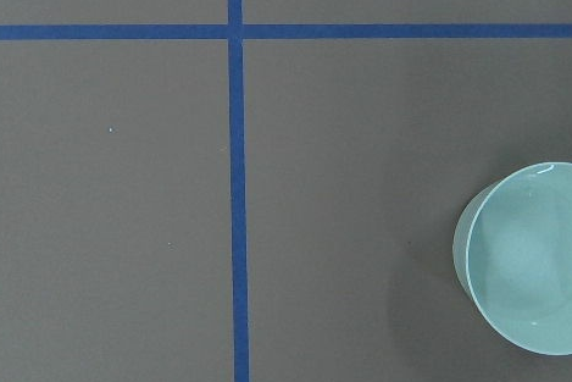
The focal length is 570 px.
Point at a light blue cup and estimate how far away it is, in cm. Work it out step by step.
Location: (542, 238)
Endpoints: (540, 164), (540, 353)
Size in pixels = 353 - 164 = 189 px
Physical size ≈ 12.3 cm
Distance from the camera = focal length * physical size / size in pixels = 570 * 12.3 / 189 = 37.1 cm
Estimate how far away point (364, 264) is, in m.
0.400
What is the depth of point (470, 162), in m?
0.406
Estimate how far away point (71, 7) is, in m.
0.393
